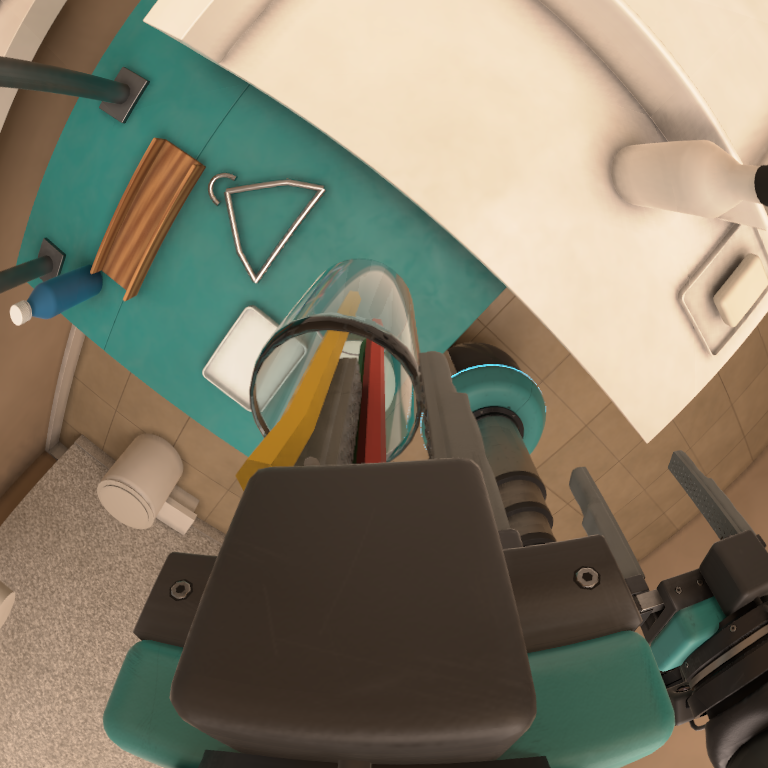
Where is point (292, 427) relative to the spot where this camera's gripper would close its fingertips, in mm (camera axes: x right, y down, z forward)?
(-24, 15, -76)

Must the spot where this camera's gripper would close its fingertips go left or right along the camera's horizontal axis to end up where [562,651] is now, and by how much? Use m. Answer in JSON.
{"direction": "right", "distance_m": 0.022}

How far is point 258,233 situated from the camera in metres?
0.468

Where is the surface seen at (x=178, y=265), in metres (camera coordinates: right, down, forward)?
(-0.287, -0.165, 0.486)

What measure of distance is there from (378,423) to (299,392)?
0.130 feet

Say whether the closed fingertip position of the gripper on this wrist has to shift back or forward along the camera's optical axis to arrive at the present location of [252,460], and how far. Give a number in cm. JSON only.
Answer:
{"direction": "back", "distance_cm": 9.5}

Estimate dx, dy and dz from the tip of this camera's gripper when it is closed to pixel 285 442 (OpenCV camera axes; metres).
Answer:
(-0.024, 0.018, -0.084)

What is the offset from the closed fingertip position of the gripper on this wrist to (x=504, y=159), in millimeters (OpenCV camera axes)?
(123, -228, 184)

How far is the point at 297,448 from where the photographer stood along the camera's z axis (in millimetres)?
89

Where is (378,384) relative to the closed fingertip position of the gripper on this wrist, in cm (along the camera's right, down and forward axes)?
(-0.5, 0.5, 0.2)

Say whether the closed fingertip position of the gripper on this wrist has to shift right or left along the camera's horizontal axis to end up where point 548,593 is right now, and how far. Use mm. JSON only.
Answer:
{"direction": "right", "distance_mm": 23}

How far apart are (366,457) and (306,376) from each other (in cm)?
3.2

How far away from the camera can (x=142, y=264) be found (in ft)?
1.487

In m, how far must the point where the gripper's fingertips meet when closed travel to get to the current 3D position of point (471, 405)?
0.859

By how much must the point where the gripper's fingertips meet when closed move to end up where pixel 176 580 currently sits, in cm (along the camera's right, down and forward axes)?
(-3.9, 4.0, -11.1)

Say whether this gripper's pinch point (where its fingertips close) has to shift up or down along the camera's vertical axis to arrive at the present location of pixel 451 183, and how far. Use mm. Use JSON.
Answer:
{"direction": "up", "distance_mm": 201}

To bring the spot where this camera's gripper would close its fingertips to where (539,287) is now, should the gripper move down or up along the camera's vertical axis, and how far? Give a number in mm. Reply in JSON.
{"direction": "up", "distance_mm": 104}

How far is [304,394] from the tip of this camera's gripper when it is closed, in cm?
6.2

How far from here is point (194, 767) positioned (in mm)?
29

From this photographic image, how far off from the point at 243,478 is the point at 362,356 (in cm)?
16.0
